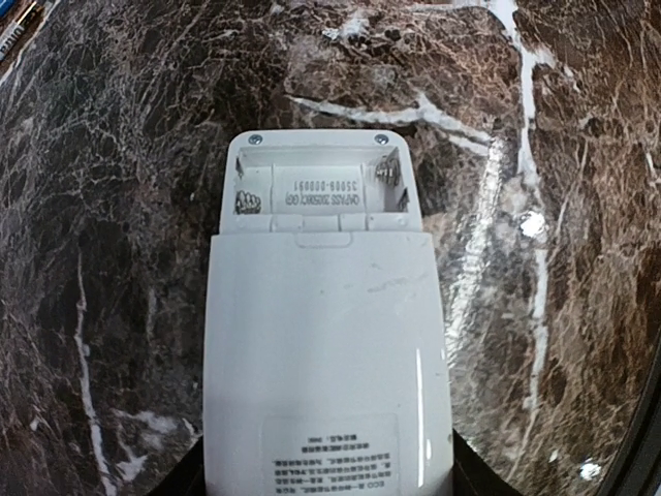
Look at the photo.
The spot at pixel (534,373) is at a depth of 11 cm.
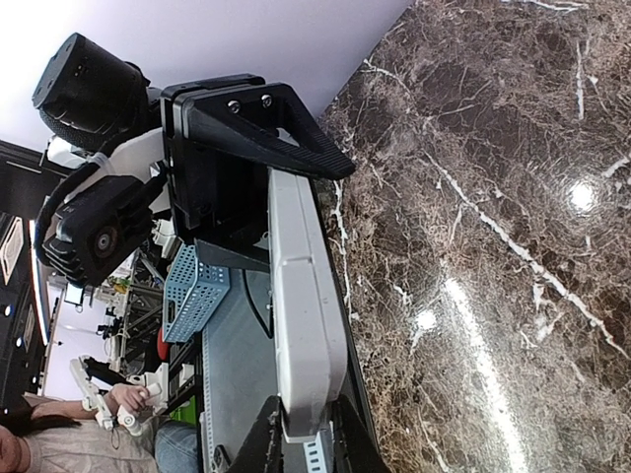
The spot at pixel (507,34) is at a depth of 28 cm.
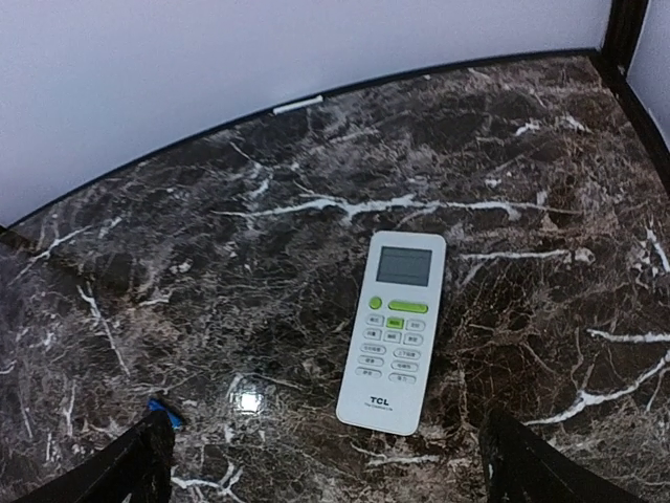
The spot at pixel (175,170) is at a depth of 40 cm.
